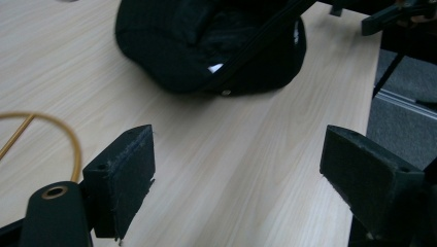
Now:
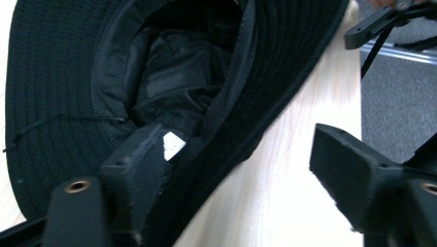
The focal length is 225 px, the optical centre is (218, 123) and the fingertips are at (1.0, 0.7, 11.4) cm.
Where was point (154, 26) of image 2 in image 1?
[221, 1]
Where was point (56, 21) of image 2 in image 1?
out of view
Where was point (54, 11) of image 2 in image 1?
out of view
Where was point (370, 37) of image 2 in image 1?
[380, 27]
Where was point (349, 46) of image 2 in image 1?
[365, 32]
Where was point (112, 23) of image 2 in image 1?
out of view
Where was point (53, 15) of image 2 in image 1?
out of view
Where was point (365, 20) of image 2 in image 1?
[379, 12]
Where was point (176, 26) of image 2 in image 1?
[237, 4]
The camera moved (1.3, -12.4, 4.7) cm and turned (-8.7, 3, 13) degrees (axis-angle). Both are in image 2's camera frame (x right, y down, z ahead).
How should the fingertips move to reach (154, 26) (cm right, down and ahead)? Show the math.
Match in image 1: (221, 1)
Lens distortion: small
Corrected for the turn = (221, 1) rotated by (8.7, -3, -13) degrees = (174, -44)
Parallax in y = -44 - 26 = -70 px
Pixels from centre = -44 - 123 = -167 px
Depth = (focal length * move down - pixels from centre * move ahead) / parallax = (225 * (-12.4) - (-167) * 4.7) / (-70) = (-2790 - (-784.9)) / (-70) = -2005.1 / (-70) = 28.6 cm
Right of the camera ≈ -8.3 cm
Down from the camera ≈ -12.5 cm
From the fingertips = (right, down, depth) - fingertips = (-8.3, -12.5, 28.6) - (1.0, 0.7, 11.4) = (-9.3, -13.2, 17.2) cm
Between the fingers? no
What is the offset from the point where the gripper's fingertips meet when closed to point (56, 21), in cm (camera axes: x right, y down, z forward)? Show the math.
Match in image 1: out of view, so can't triangulate
Depth by eye ≈ 22.9 cm
Right of the camera ≈ -16.8 cm
Down from the camera ≈ -10.6 cm
From the fingertips = (right, down, depth) - fingertips = (-16.8, -10.6, 22.9) - (1.0, 0.7, 11.4) = (-17.8, -11.3, 11.5) cm
Between the fingers? no
